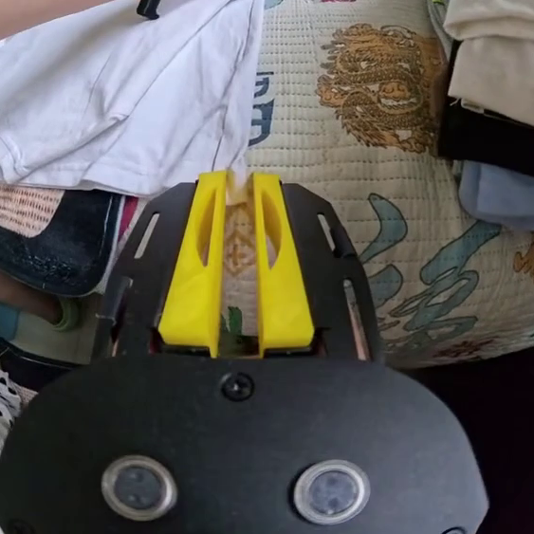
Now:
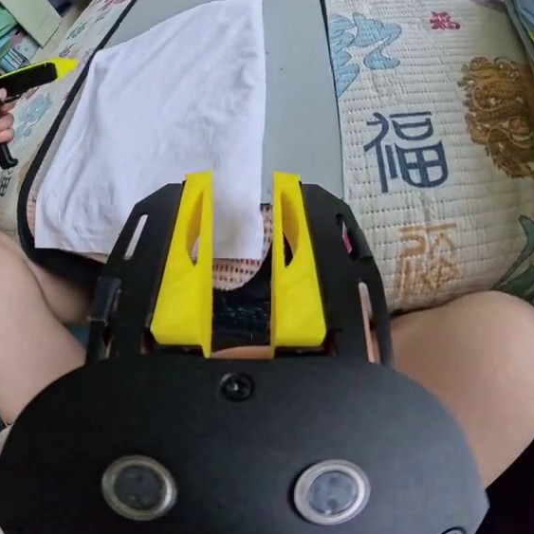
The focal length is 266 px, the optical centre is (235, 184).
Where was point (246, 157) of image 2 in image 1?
[67, 113]
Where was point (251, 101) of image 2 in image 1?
[94, 63]
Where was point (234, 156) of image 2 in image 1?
[60, 111]
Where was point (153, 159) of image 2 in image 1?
[9, 116]
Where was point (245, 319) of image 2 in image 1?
[38, 270]
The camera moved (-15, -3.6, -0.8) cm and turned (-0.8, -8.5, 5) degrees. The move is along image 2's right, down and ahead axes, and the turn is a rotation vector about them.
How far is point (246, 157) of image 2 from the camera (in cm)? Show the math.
In image 1: (67, 113)
Lens distortion: too large to triangulate
Estimated depth ≈ 26.5 cm
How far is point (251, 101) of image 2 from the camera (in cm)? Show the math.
In image 1: (94, 63)
Lens distortion: too large to triangulate
Estimated depth ≈ 28.9 cm
